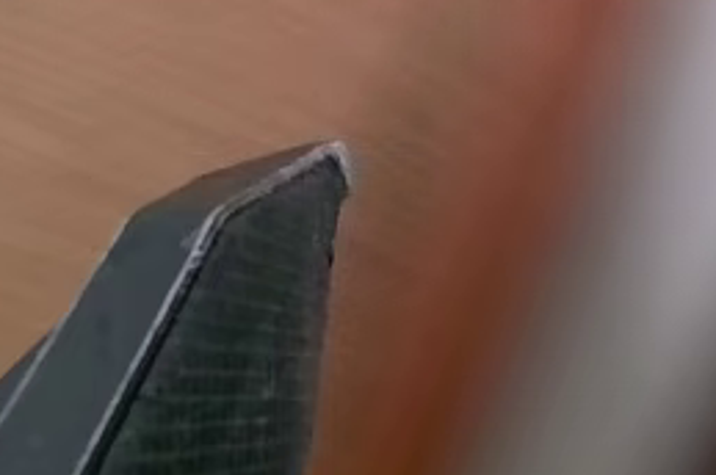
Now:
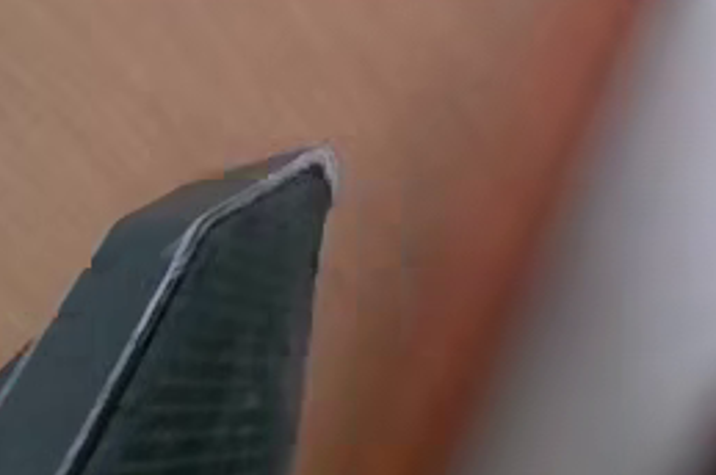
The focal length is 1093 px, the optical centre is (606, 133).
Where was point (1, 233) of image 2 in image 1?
out of view
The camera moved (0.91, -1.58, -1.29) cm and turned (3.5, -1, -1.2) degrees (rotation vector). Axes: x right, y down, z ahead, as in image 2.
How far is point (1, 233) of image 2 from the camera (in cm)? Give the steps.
In image 1: out of view, so can't triangulate
Estimated depth ≈ 19.8 cm
